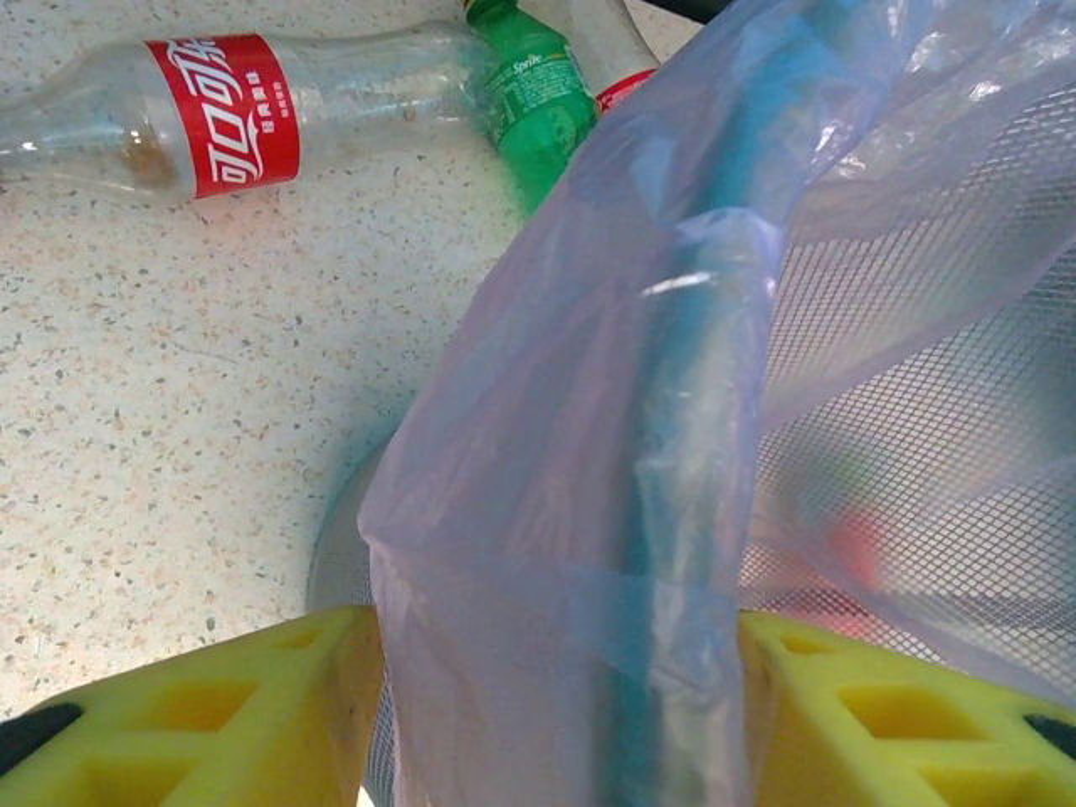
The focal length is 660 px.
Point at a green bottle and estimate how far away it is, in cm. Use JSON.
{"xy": [538, 101], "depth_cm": 34.6}
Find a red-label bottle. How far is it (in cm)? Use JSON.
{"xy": [236, 128], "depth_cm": 26.3}
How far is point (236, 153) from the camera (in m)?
0.268
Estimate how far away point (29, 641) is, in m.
0.244
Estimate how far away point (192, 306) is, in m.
0.294
